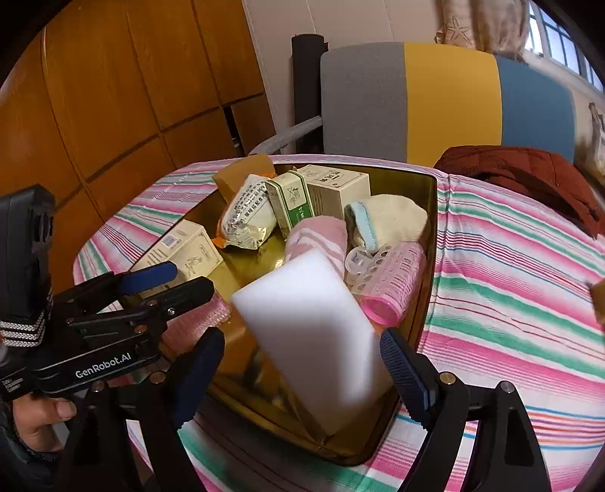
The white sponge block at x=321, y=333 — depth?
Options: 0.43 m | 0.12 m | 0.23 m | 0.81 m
0.12 m
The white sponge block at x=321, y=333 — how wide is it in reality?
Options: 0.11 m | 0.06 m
0.06 m
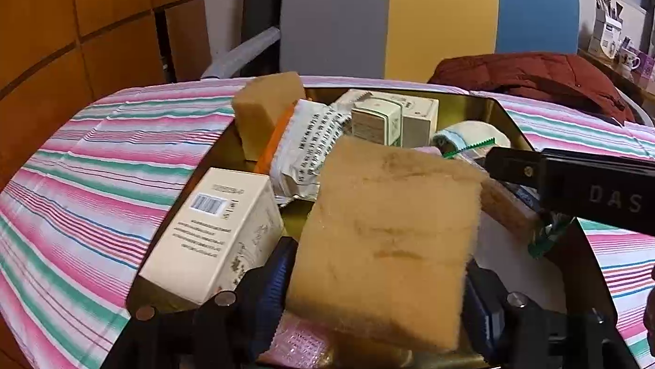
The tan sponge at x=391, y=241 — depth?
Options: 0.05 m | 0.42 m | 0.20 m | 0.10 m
0.10 m
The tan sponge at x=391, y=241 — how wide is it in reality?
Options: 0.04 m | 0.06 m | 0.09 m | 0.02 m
0.06 m
